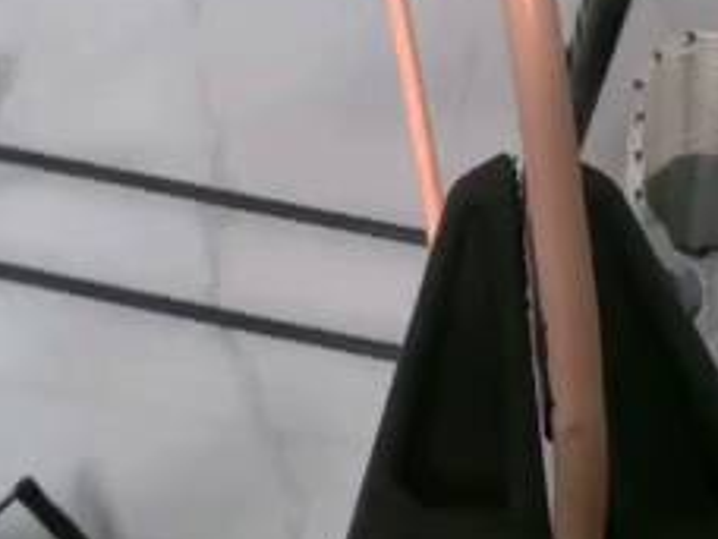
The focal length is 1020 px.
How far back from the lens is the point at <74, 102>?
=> I'd say 1287 mm.
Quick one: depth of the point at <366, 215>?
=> About 1216 mm from the camera.
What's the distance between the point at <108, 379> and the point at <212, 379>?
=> My estimate is 114 mm.
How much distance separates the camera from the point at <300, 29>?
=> Looks like 1312 mm.
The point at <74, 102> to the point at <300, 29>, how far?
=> Just about 298 mm.
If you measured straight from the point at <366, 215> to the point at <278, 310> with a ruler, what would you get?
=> They're about 155 mm apart.
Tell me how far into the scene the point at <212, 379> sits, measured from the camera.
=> The point at <212, 379> sits about 1148 mm away.
